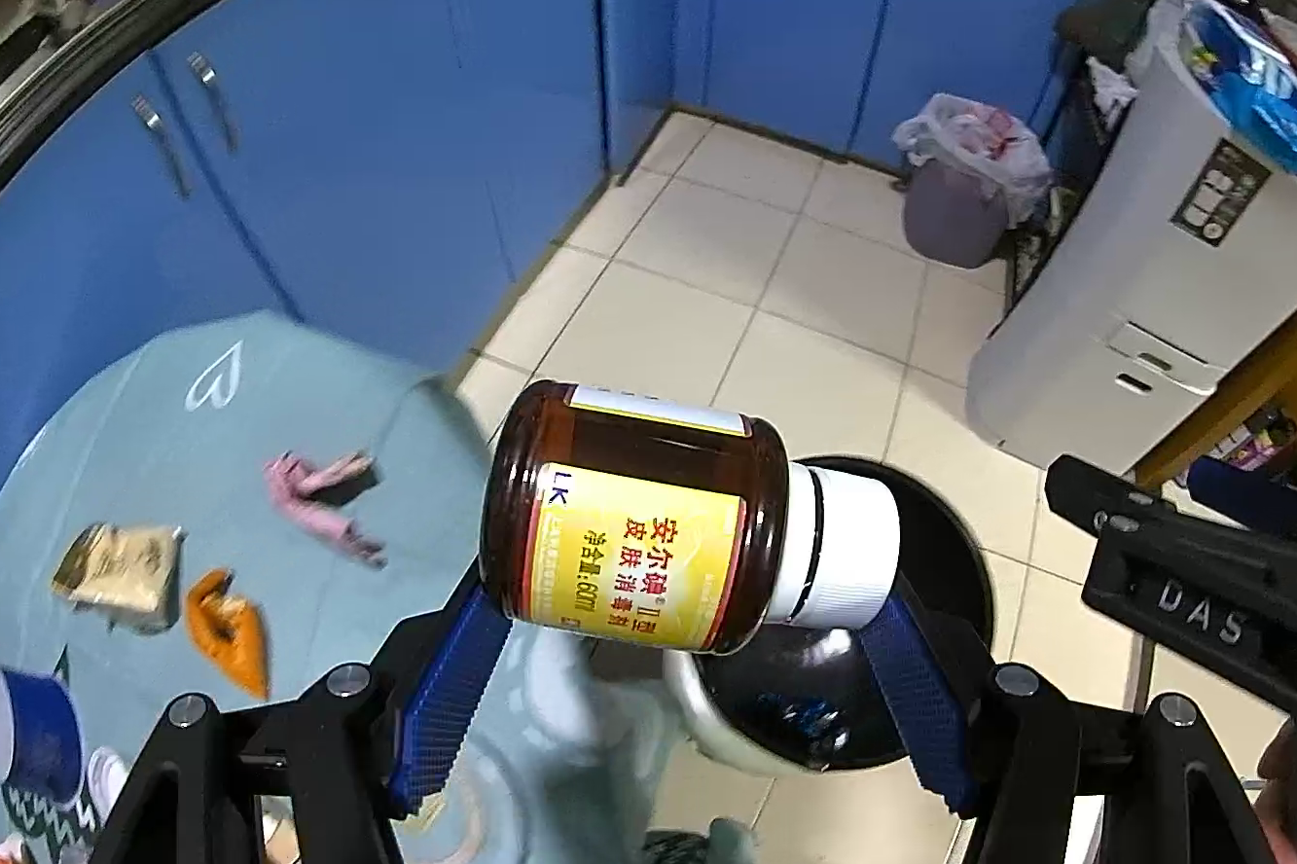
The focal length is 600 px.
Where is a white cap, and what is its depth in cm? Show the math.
Position in the image: (843, 522)
Edge pixels: (825, 628), (849, 474)
Size in the image = sqrt((849 - 825)^2 + (628 - 474)^2) = 156 px
Physical size ≈ 2.7 cm
Depth = focal length * physical size / size in the image = 600 * 2.7 / 156 = 10.4 cm
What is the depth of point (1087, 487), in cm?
13.7
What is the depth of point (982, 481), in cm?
94.1
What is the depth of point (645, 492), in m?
0.087
